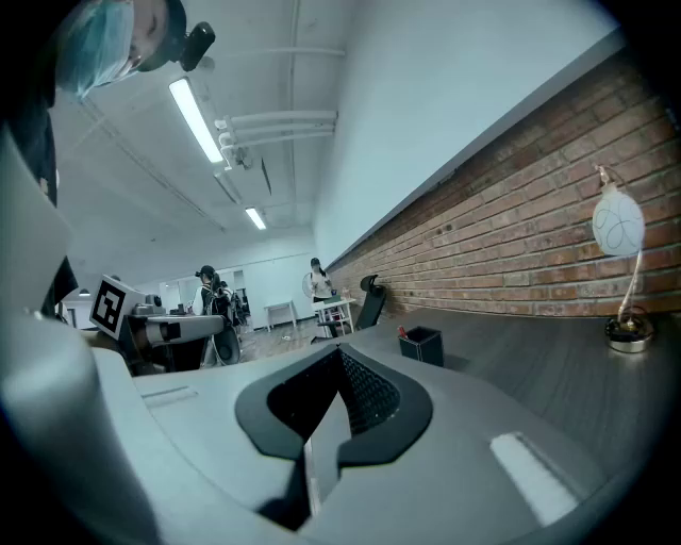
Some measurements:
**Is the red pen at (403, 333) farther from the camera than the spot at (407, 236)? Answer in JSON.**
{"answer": false}

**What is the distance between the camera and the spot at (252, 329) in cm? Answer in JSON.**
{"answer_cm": 432.1}

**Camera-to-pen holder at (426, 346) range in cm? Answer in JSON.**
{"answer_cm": 35.1}

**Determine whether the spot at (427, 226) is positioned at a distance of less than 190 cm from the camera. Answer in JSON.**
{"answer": true}

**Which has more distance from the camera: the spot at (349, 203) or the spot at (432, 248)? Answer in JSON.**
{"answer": "spot at (349, 203)"}

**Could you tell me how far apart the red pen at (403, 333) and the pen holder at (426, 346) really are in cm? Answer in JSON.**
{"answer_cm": 8.1}

